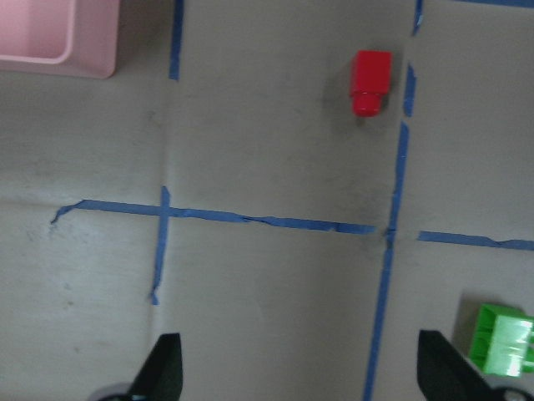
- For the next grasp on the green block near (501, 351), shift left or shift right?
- right
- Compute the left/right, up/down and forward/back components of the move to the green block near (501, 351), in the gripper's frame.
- right by 21.7 centimetres; down by 11.4 centimetres; forward by 20.9 centimetres
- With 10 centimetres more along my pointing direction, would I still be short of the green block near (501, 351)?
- yes
